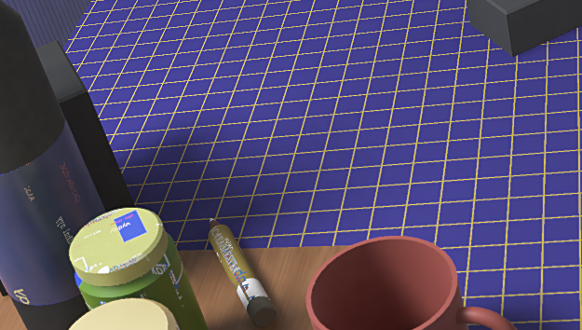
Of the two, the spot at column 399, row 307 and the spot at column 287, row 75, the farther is the spot at column 287, row 75.
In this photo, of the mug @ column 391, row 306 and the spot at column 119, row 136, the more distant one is the spot at column 119, row 136.
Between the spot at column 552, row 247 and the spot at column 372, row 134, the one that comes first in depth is the spot at column 552, row 247.
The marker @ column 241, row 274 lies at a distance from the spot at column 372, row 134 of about twenty centimetres.
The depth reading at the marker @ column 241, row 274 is eighty-five centimetres.
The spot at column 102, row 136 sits eighty-nine centimetres from the camera.
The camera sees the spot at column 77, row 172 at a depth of eighty-two centimetres.
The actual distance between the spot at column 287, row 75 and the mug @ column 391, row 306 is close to thirty-seven centimetres.
